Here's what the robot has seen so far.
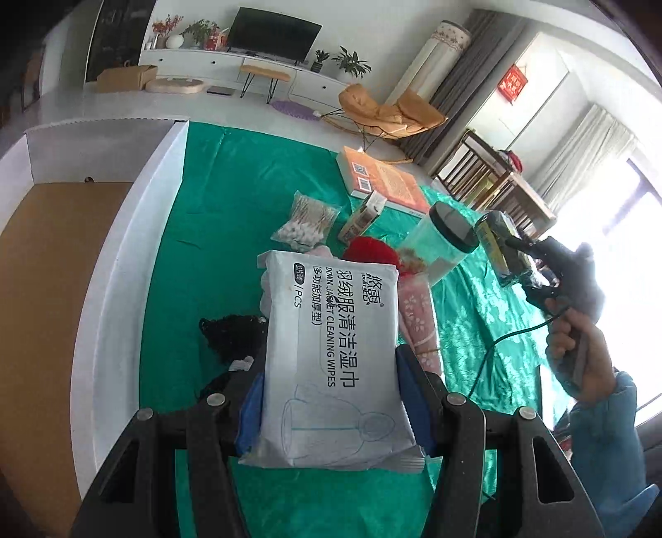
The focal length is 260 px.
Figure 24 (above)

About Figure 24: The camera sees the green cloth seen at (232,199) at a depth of 32 centimeters.
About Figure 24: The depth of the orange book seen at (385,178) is 50 centimeters.
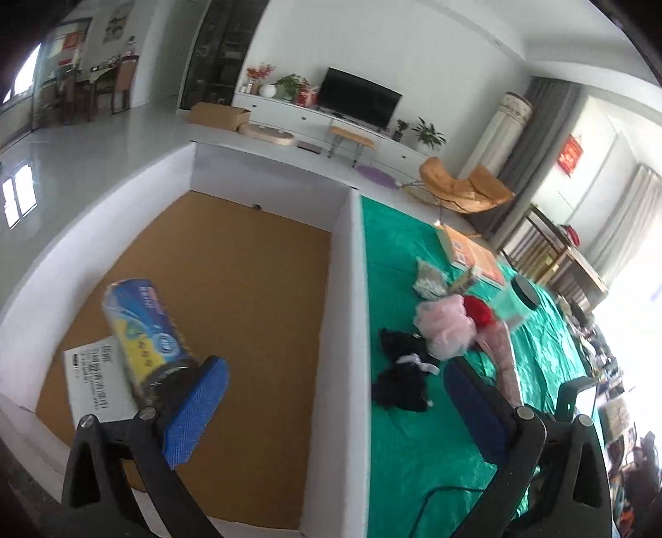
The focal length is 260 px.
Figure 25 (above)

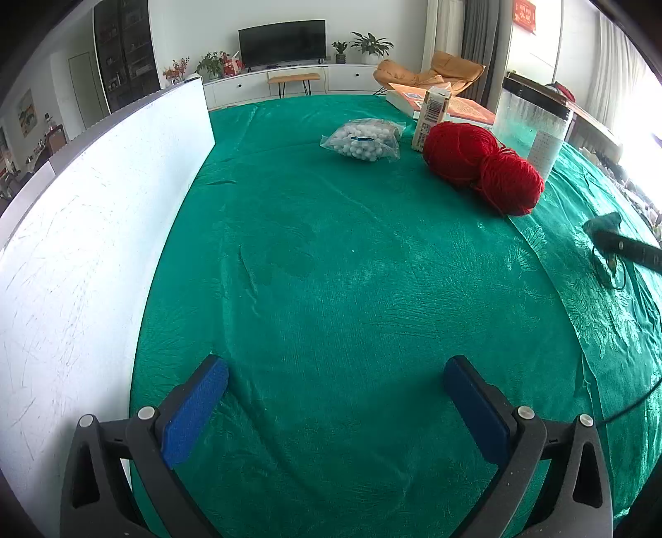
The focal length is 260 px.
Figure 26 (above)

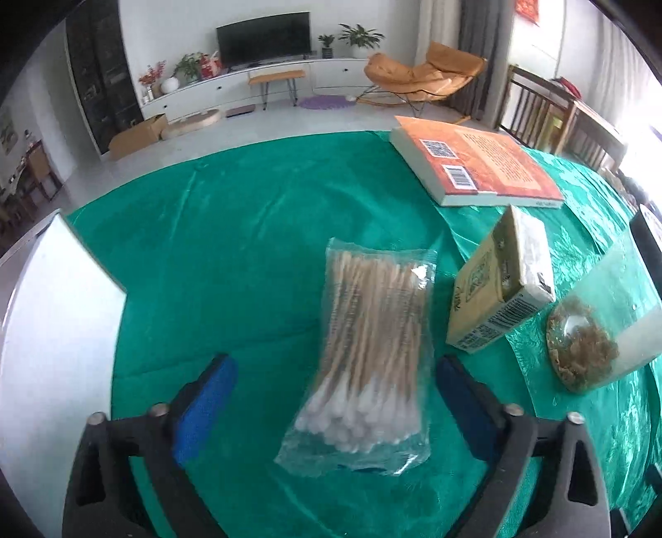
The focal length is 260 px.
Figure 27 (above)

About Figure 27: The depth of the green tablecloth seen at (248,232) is 20 centimeters.
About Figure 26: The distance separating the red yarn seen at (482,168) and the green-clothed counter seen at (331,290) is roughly 15 centimeters.
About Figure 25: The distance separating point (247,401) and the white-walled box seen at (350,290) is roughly 14 centimeters.
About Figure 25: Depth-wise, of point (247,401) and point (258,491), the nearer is point (258,491).
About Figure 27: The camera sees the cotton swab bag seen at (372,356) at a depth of 11 centimeters.
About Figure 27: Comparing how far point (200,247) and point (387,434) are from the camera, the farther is point (200,247).
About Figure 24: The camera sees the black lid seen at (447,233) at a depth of 29 centimeters.
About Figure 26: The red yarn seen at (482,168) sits 16 centimeters from the camera.
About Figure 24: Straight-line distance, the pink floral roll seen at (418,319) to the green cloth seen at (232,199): 28 centimeters.
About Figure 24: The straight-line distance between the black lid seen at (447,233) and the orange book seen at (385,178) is 27 centimeters.
